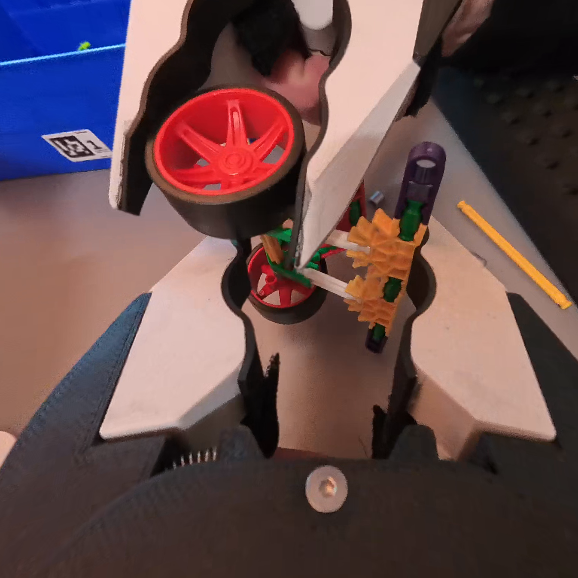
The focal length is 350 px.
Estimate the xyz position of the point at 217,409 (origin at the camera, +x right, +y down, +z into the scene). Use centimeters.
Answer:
(-1.2, 2.2, 7.2)

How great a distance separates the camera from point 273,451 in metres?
0.187

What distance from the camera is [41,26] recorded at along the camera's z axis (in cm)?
37.1

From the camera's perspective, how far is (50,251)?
0.935 ft

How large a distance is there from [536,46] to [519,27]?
0.023 meters

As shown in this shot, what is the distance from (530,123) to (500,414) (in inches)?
9.17

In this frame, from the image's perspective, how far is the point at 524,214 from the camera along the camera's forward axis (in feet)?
0.636

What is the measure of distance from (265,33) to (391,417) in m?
0.176

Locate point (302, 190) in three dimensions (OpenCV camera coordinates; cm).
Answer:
(0.4, -2.6, 8.7)

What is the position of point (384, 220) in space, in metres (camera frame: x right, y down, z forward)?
(0.030, -0.021, 0.099)

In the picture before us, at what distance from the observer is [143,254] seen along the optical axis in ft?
0.863

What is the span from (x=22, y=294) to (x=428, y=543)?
12.01 inches

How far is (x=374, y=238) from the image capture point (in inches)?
3.96

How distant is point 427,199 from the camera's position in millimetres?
91

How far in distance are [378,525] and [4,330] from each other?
11.52 inches

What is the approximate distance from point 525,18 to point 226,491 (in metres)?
0.301

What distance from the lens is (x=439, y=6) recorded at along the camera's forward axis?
0.081 metres

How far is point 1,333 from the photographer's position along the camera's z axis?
0.263m
